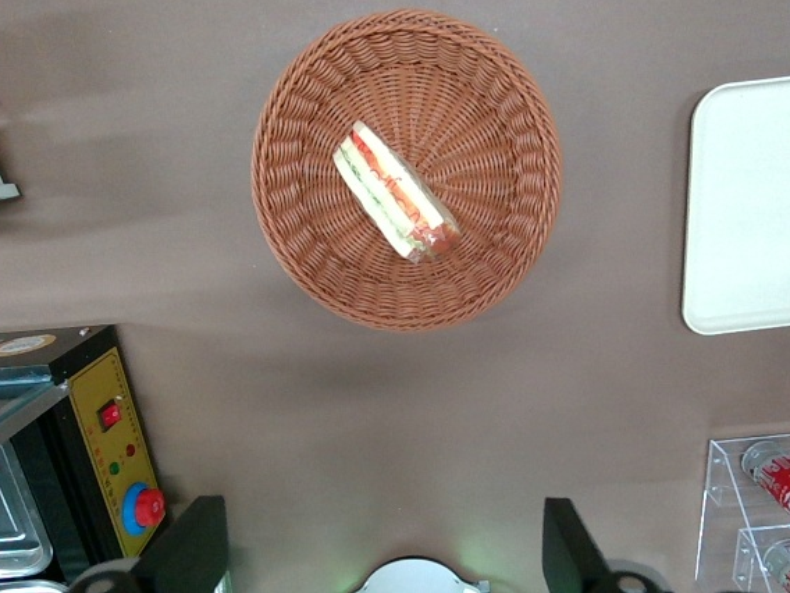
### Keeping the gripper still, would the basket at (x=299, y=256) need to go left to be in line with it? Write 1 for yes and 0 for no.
0

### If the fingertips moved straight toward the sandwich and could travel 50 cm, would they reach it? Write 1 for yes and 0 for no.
1

